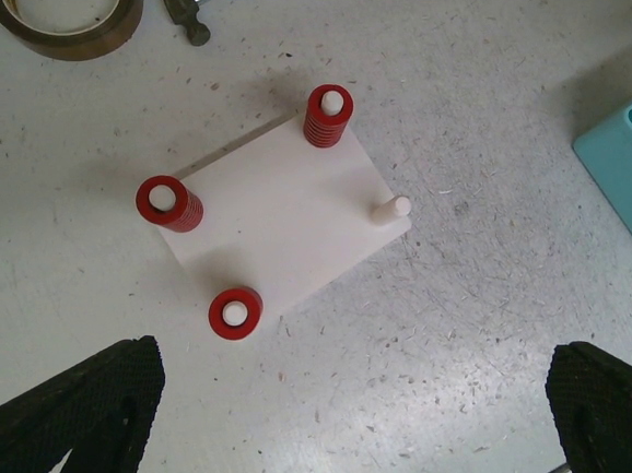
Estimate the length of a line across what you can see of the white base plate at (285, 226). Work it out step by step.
Actual span ≈ 15.5 cm
Edges: (190, 275), (368, 156)
Apparent span = sqrt((368 - 190)^2 + (275 - 156)^2) = 214 px
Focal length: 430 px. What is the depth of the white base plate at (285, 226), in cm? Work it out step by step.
Distance = focal length * actual span / apparent span = 430 * 15.5 / 214 = 31.1 cm
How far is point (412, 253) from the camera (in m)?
0.34
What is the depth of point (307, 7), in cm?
35.5
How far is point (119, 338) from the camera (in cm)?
29.3
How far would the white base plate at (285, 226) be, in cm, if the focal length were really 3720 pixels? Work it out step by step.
Distance = focal length * actual span / apparent span = 3720 * 15.5 / 214 = 269.4 cm
